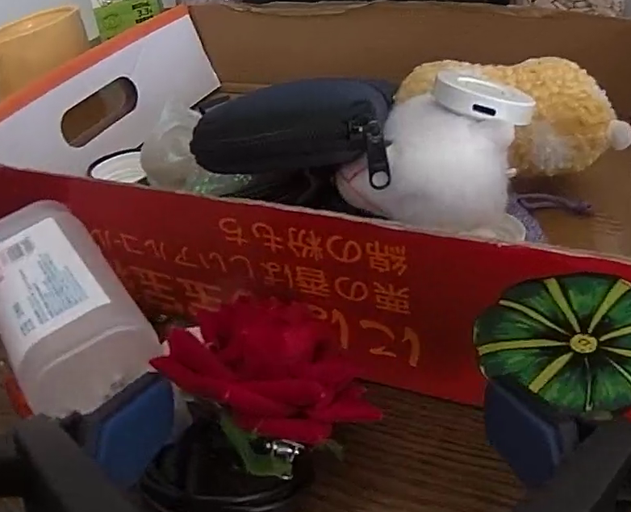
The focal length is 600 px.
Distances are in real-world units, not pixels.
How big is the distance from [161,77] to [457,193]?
0.849ft

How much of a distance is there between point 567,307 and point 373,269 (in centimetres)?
5.3

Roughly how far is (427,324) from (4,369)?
17.4 centimetres

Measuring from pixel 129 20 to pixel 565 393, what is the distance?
0.596m

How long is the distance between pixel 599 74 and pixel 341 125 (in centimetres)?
19.6

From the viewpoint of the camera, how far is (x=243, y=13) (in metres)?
0.385

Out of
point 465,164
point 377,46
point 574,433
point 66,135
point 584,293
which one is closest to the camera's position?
point 574,433

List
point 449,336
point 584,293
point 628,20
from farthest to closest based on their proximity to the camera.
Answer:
point 628,20
point 449,336
point 584,293

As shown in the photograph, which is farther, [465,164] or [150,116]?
[150,116]

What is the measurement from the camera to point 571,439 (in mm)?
91

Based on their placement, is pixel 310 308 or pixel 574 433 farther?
pixel 310 308

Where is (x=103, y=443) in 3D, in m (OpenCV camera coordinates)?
(-0.038, 0.033, 0.099)

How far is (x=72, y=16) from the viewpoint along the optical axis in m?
0.440

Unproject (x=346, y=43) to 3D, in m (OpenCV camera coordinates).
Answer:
(0.019, -0.135, 0.367)

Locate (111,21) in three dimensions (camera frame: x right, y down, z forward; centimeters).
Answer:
(-22.4, -25.4, 59.4)

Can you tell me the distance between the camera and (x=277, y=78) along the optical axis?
1.336ft

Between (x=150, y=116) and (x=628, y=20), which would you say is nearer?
(x=628, y=20)

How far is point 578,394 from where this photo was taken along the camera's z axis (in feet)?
0.526

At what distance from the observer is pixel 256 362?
0.153 m

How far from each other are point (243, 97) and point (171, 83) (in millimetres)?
185

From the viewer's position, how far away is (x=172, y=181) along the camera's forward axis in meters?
0.252

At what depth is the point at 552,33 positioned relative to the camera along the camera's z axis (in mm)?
304

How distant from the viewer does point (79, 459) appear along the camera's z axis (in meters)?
0.075
